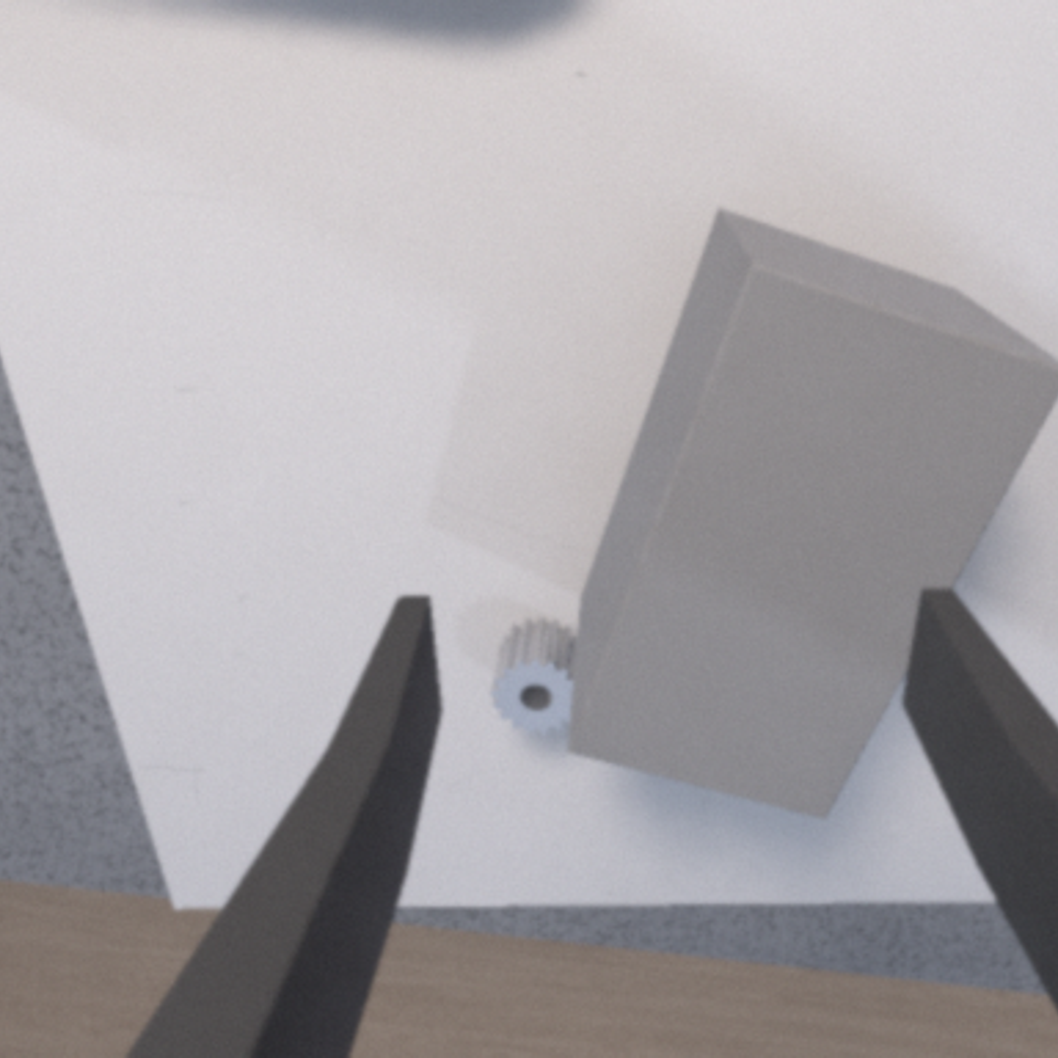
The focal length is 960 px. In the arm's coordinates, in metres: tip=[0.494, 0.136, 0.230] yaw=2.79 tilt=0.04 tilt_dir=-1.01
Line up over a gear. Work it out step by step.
Gear: at (535, 662)
Where the gripper would land: (650, 350)
Gap right in the image ≈ -0.031 m
Gap up in the image ≈ -0.083 m
Image right, in the arm's axes = (cos(yaw), sin(yaw)) = (cos(2.79), sin(2.79)) = (-0.939, 0.344)
Image up, in the arm's axes = (-sin(yaw), cos(yaw)) = (-0.344, -0.939)
Move = gap right × image right + gap up × image up = -0.031 × (-0.939, 0.344) + (-0.083) × (-0.344, -0.939) = (0.058, 0.067) m
Target = tip + move = (0.494, 0.136) + (0.058, 0.067) = (0.552, 0.203) m
Length of the move = √(0.058² + 0.067²) = 0.089 m
Lined up to begin with (within 0.02 m)? 0.089 ≥ 0.02, so no
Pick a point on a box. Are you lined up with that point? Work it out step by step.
Box: at (794, 513)
Where the gripper would land: (650, 350)
Gap right in the image ≈ 0.027 m
Gap up in the image ≈ -0.013 m
Image right, in the arm's axes = (cos(yaw), sin(yaw)) = (cos(2.79), sin(2.79)) = (-0.939, 0.344)
Image up, in the arm's axes = (-sin(yaw), cos(yaw)) = (-0.344, -0.939)
Move = gap right × image right + gap up × image up = 0.027 × (-0.939, 0.344) + (-0.013) × (-0.344, -0.939) = (-0.021, 0.021) m
Target = tip + move = (0.494, 0.136) + (-0.021, 0.021) = (0.473, 0.157) m
Length of the move = √((-0.021)² + 0.021²) = 0.030 m
Lined up (within 0.02 m)? 0.030 ≥ 0.02, so no
